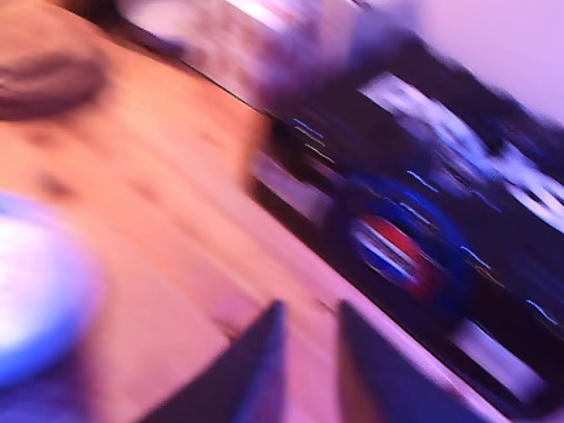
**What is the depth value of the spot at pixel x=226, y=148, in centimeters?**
68.9 cm.

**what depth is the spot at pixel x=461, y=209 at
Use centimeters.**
51.5 cm.

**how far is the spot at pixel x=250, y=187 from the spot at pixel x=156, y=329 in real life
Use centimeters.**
18.2 cm.

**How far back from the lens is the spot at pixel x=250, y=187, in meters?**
0.629 m.

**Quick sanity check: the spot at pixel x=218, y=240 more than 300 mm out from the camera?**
Yes.

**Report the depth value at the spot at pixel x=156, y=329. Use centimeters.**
52.7 cm.

